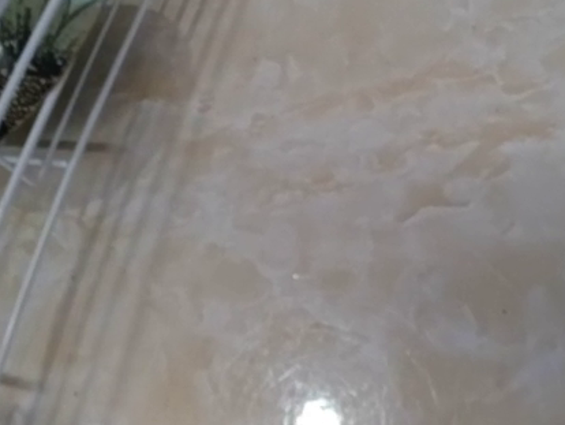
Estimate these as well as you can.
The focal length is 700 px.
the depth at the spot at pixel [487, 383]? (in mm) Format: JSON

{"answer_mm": 228}

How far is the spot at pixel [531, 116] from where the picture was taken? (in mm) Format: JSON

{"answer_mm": 268}

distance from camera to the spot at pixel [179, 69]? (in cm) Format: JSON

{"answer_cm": 32.9}

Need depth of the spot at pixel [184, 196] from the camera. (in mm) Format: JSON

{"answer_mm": 295}

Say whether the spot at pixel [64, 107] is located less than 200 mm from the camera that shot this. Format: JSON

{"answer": false}

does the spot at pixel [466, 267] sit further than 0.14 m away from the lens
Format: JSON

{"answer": true}

